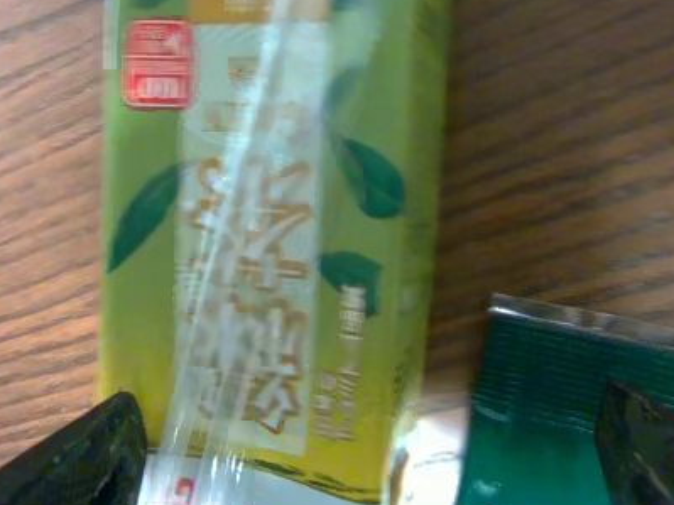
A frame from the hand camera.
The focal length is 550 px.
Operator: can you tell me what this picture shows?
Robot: a close-up of a shiny green package with leaf pictures and gold asian-style lettering on a brown wood-grain surface, with part of a teal package beside it and dark gripper tips at the lower edges.
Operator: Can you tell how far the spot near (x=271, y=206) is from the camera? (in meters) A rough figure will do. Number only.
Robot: 0.09
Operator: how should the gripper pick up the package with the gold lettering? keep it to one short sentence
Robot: grip it gently by its two long sides so it doesn't get crushed.
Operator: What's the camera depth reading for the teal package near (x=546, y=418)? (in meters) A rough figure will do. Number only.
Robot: 0.11
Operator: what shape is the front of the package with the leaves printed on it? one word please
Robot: rectangular
